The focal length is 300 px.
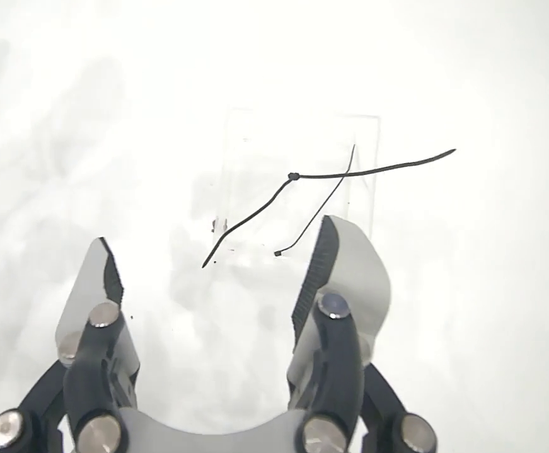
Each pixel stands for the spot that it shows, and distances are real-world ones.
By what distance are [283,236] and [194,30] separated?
0.185m

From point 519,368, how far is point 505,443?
0.053 meters

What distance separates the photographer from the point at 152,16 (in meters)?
0.234

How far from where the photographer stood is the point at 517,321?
231 millimetres

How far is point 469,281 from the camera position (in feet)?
0.759

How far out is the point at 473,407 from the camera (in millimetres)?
225

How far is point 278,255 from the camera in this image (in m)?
0.228

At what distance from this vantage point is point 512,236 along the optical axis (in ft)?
0.771

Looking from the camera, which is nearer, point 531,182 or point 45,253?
point 45,253

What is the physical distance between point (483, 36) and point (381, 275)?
10.01 inches

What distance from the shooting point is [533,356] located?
22.9cm

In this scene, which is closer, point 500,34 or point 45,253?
point 45,253

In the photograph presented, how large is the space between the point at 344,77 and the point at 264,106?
0.216ft

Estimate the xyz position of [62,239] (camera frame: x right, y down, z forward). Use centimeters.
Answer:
(-17.1, 1.3, 21.7)

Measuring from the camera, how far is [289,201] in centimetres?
23.0

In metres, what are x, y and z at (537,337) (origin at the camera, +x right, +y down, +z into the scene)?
(0.183, 0.078, 0.230)

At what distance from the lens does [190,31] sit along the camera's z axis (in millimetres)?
235

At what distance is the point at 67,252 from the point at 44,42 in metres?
0.192

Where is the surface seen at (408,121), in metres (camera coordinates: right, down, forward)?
(0.098, -0.077, 0.237)

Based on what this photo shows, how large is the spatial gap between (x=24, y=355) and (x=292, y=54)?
320 mm
